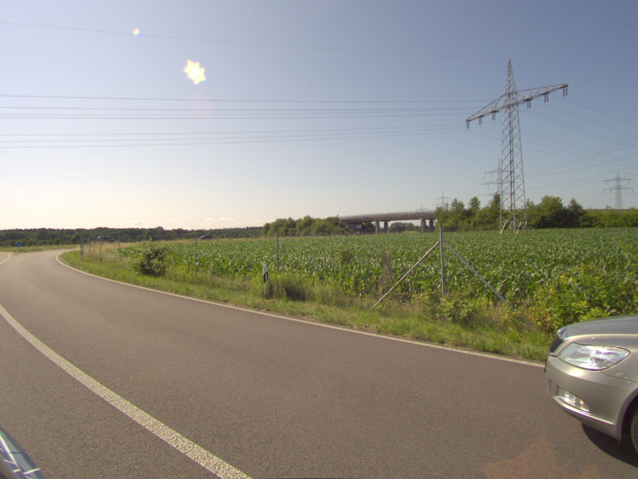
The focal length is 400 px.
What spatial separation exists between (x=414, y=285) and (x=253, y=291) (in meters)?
4.97

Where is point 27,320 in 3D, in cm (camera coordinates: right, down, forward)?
(-593, 160, 804)

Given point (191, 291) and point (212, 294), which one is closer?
point (212, 294)

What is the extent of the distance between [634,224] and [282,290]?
93.9 m

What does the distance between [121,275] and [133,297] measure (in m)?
7.96

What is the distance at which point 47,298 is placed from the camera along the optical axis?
11.2 meters

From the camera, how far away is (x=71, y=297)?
11605 mm

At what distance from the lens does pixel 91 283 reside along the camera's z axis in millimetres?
15777

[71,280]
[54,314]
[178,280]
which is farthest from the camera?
[71,280]

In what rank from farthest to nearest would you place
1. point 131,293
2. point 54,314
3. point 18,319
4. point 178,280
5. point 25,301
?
point 178,280 > point 131,293 > point 25,301 > point 54,314 > point 18,319

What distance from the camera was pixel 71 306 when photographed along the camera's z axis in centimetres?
986

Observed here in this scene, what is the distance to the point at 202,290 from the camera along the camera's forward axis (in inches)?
463

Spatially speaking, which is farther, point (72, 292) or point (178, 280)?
point (178, 280)

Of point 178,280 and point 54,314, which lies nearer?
point 54,314

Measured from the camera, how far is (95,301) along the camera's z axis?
10.7 metres

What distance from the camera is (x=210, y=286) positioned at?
14117 mm

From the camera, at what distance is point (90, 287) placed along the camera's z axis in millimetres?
14504

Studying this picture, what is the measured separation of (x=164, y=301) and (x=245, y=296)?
2204 millimetres

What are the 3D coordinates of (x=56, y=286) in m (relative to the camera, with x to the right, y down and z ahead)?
(-9.93, 1.70, 14.97)

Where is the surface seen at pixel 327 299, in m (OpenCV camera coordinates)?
(0.21, 1.48, 10.04)

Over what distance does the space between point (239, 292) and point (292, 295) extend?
2.55m

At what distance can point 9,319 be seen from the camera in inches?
316

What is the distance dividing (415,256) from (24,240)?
1932 inches
